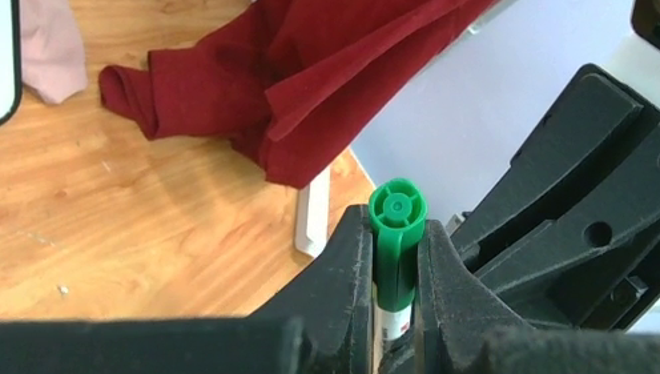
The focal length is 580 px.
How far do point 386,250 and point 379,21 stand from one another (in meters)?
0.417

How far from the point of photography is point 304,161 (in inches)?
19.51

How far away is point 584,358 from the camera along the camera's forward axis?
3.2 cm

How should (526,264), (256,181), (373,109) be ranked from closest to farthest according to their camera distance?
(526,264)
(373,109)
(256,181)

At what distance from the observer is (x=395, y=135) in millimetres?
856

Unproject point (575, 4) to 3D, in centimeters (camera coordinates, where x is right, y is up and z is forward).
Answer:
(31.0, 23.0, 68.1)

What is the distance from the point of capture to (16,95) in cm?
42.9

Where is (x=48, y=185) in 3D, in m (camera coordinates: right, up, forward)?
(-0.212, 0.002, 0.466)

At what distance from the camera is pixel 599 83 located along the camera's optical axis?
0.183m

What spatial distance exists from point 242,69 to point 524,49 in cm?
36.5

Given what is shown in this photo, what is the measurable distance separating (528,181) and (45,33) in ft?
1.498

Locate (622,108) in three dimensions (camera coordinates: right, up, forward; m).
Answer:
(0.096, 0.026, 0.177)

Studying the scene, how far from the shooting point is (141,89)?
563 millimetres

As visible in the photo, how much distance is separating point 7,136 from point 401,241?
0.427 metres

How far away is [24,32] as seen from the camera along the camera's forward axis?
479mm

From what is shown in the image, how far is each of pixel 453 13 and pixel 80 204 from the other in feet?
1.062

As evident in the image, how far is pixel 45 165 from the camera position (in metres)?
0.471

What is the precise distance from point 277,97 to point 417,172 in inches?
16.64

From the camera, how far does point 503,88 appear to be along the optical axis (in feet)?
2.486

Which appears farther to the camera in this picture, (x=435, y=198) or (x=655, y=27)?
(x=435, y=198)

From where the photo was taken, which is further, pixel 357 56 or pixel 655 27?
pixel 357 56

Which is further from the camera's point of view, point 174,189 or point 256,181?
point 256,181

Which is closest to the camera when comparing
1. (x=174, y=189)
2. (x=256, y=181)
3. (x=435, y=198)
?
(x=174, y=189)
